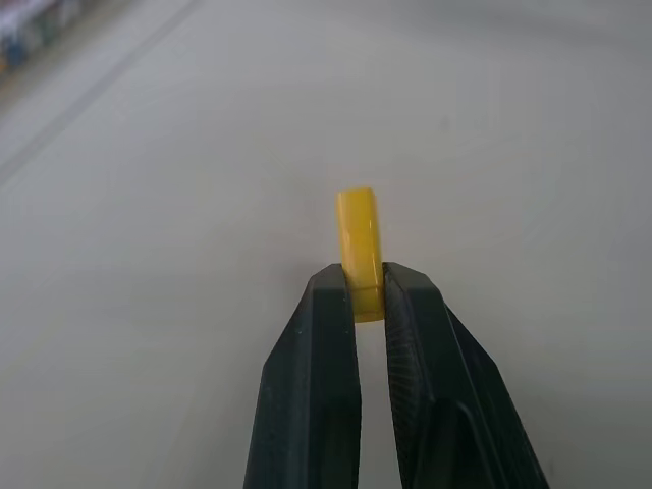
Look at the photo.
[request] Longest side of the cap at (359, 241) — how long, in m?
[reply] It measures roughly 0.031 meters.
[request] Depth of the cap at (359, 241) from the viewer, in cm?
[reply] Depth: 9.4 centimeters.
